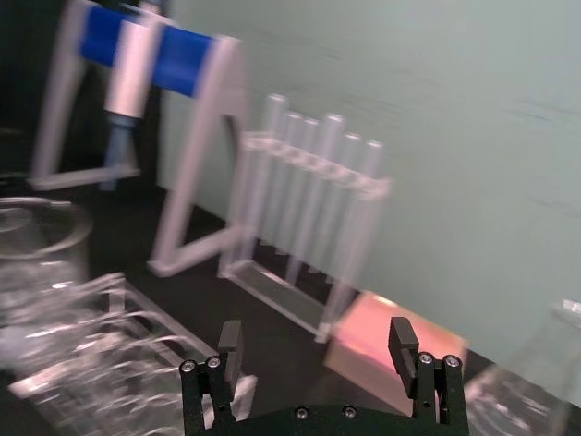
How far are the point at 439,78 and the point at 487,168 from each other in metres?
0.179

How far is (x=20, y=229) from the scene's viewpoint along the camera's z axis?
31.4 centimetres

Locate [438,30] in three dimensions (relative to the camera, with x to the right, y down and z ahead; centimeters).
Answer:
(25.2, -31.9, 61.6)

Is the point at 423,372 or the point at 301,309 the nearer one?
the point at 423,372

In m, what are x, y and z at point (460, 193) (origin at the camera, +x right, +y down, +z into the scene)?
(0.313, -0.045, 0.669)

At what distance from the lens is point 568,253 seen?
607 mm

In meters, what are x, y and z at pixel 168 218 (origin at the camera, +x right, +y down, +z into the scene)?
(-0.142, 0.001, 0.423)

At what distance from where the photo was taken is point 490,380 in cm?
31.2

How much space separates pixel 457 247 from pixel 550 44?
1.181 ft

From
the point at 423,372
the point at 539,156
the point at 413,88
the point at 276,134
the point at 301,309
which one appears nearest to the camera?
the point at 423,372

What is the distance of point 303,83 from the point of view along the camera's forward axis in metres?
0.766

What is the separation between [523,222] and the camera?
63.0cm

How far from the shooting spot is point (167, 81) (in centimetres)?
42.2

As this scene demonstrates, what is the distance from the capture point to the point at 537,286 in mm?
645

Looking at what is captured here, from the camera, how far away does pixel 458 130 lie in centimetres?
64.2

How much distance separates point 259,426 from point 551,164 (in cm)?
65.9

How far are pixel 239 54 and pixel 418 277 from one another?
1.912ft

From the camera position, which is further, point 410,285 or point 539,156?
point 410,285

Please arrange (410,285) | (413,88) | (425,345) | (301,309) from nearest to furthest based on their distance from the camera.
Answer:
1. (425,345)
2. (301,309)
3. (413,88)
4. (410,285)

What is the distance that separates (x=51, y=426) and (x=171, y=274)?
0.205 meters

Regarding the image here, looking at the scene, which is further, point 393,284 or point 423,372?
point 393,284

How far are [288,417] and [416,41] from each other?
2.241ft

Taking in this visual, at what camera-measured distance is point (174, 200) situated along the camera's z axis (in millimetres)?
416
